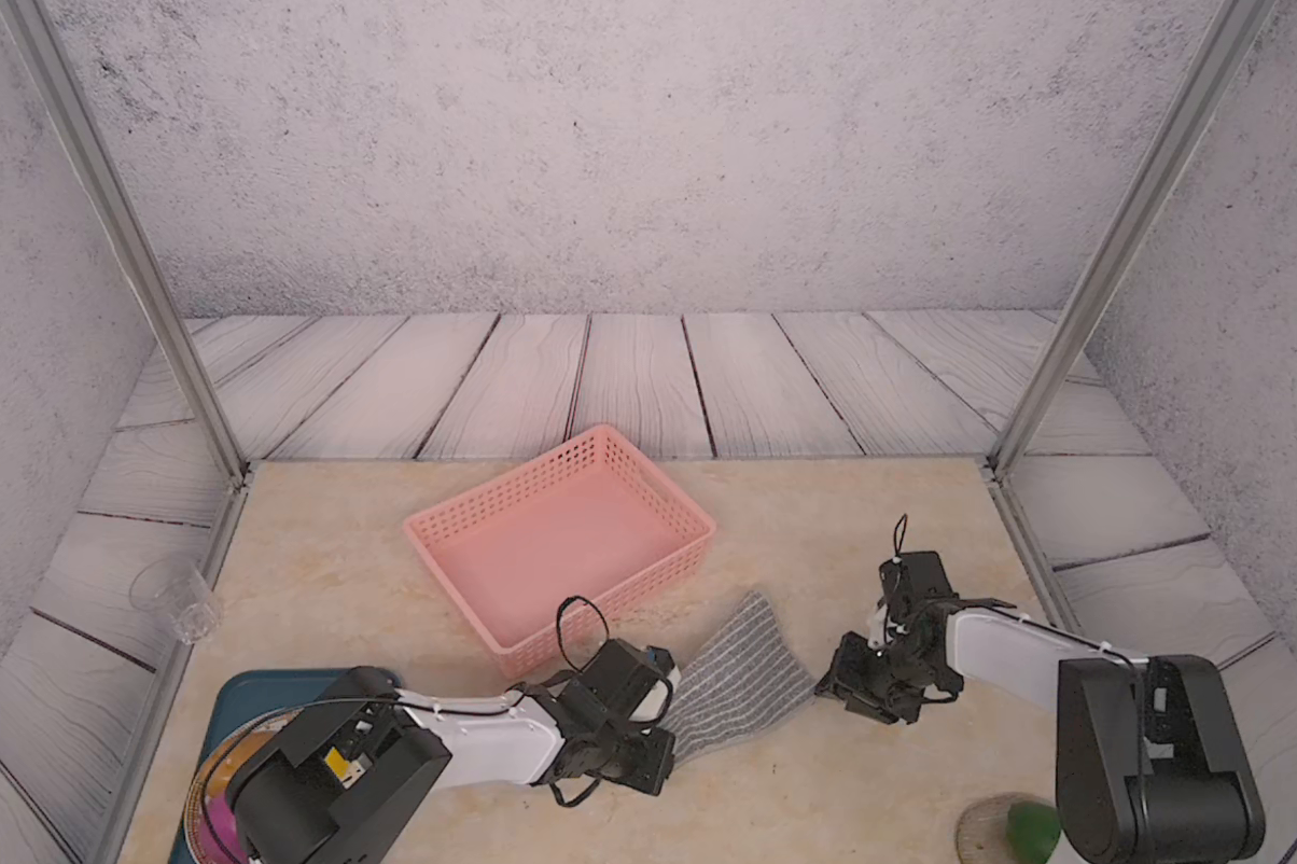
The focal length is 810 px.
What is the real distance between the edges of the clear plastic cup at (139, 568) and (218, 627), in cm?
11.9
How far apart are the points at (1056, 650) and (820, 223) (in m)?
0.608
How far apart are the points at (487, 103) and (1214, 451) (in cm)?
86.7
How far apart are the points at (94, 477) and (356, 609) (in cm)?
34.1
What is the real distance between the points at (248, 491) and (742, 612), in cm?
74.6
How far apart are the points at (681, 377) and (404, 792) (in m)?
0.803
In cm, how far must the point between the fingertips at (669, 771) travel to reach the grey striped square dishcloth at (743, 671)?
14.1
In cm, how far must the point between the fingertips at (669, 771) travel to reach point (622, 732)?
14.4
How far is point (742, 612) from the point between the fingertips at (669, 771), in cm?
20.8
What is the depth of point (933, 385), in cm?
117.2
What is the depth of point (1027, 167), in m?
0.932
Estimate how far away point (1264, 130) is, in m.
0.798
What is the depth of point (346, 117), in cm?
89.5
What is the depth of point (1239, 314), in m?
0.837
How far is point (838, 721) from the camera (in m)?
0.953
